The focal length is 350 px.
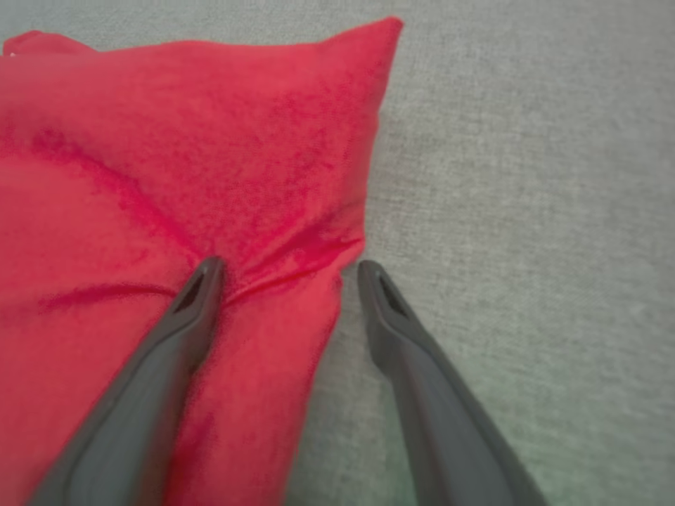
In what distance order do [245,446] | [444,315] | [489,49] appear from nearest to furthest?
1. [245,446]
2. [444,315]
3. [489,49]

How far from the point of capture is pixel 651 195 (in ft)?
0.362

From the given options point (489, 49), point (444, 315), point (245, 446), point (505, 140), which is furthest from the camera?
point (489, 49)

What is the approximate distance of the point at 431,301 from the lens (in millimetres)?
97

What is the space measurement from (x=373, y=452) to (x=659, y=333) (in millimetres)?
77

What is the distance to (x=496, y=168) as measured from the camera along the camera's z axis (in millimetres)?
116

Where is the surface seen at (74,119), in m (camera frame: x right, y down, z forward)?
(-0.083, -0.042, 0.097)

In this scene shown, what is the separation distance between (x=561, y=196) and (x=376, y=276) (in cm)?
6.3

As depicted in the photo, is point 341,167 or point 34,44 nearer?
point 341,167

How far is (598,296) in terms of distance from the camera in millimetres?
96

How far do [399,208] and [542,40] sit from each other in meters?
0.108

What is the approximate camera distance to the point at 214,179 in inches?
3.78

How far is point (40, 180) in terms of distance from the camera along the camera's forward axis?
0.097 meters

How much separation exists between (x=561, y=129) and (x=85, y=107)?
15.8 centimetres

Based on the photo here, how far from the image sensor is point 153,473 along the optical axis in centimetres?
5.7

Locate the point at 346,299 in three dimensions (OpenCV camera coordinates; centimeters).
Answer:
(0.2, 1.3, 9.9)

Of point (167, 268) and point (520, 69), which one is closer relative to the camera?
point (167, 268)

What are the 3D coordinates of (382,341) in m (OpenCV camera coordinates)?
(0.011, 0.021, 0.084)

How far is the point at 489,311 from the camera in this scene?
9.5 cm

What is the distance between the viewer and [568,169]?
4.55 inches

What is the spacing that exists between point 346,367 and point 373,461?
0.072 ft

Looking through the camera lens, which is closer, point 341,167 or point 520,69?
point 341,167

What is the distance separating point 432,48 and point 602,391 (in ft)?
0.450
